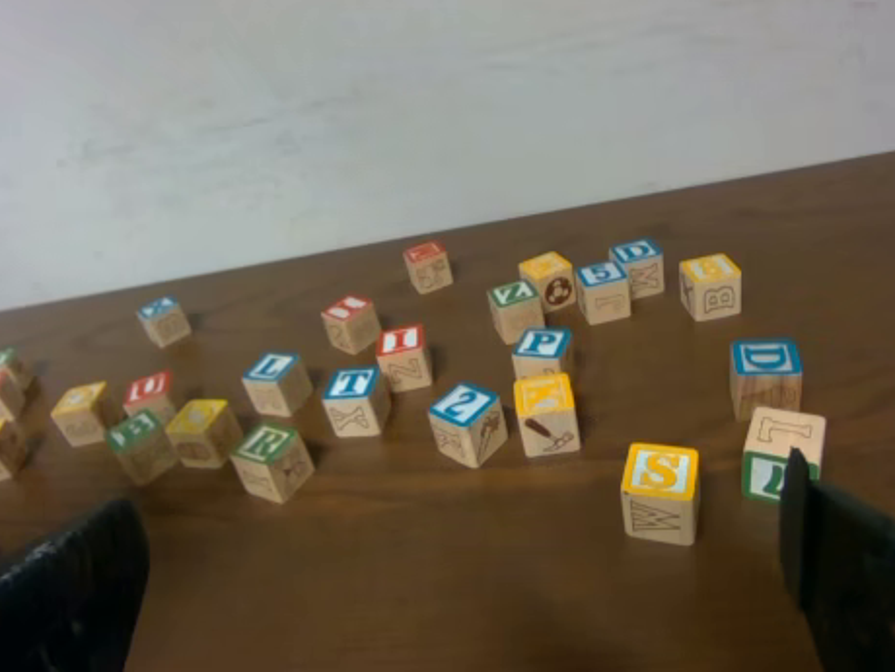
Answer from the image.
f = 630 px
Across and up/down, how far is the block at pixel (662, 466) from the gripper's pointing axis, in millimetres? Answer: Move 90 millimetres to the right and 103 millimetres down.
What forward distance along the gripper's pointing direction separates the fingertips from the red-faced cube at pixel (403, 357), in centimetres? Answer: About 28.4 centimetres.
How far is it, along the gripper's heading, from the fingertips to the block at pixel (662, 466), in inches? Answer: Estimated 6.1 inches.
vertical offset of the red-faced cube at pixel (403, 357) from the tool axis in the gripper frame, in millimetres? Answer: Move 118 millimetres down.
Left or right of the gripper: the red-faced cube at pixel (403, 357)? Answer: Left, I think.
